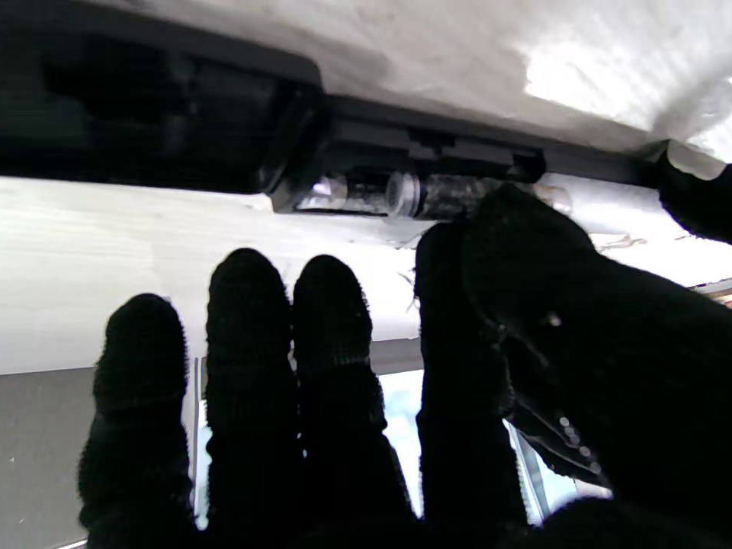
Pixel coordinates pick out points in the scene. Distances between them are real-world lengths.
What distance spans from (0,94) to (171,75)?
0.98 inches

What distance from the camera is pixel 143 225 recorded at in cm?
11.6

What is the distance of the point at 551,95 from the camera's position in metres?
0.09

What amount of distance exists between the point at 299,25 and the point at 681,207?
114 mm

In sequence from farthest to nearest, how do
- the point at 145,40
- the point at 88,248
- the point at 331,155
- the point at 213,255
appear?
the point at 213,255 → the point at 88,248 → the point at 331,155 → the point at 145,40

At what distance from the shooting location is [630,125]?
0.11 m

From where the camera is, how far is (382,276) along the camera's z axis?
22.9 cm

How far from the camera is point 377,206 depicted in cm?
9.3

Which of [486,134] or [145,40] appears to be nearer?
[145,40]

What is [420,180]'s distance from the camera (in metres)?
0.09

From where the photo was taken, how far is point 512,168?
0.10 metres

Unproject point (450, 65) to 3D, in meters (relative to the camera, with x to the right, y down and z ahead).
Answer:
(0.015, -0.037, 0.074)

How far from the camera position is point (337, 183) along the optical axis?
0.09 m

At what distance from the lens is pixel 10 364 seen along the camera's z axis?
29.5 cm

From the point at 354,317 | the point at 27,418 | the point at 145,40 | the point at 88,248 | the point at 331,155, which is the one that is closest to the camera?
the point at 145,40

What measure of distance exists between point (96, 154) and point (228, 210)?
44 mm

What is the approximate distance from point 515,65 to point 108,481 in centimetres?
11.2

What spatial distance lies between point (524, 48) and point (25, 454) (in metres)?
0.45

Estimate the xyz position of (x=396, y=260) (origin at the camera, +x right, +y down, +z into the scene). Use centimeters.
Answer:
(1.5, -0.7, 20.1)

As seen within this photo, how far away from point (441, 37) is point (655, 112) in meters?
0.07

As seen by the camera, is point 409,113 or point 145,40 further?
point 409,113

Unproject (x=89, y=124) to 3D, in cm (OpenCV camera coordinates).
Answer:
(-4.5, -2.4, 6.8)
